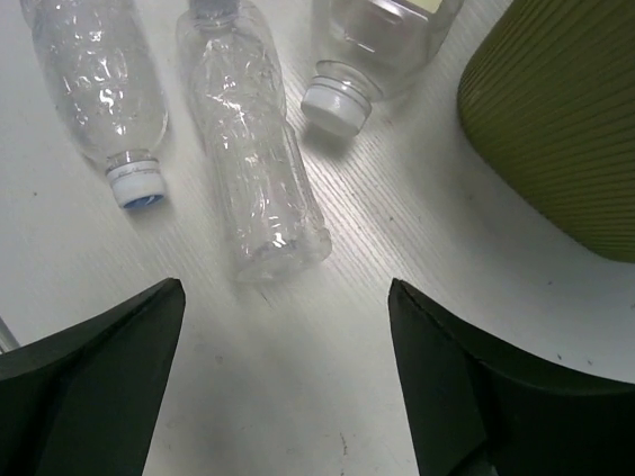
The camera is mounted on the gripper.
The estimated depth of pixel (x=590, y=2) from the camera is 16.9 centimeters.
In this image, the depth of pixel (x=483, y=265) is roughly 30.8 centimeters.
Weighing pixel (x=243, y=227) against pixel (x=197, y=316) for camera distance, the nearer is pixel (x=243, y=227).
From the viewpoint of this photo, pixel (x=68, y=99) is 26.5 centimeters away.
Relative to the camera, pixel (x=78, y=57) sits at a depth of 26.5 centimeters.
Seen from the camera, pixel (x=604, y=323) lies at a depth of 31.0 centimeters.
The distance from pixel (x=590, y=2) to pixel (x=68, y=99) is 27.4 centimeters.
